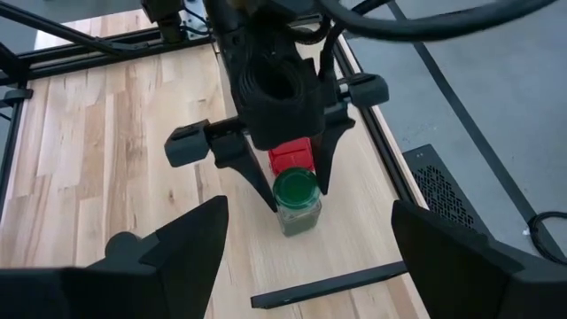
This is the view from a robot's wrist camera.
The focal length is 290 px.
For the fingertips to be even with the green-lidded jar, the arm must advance 15.0 centimeters.
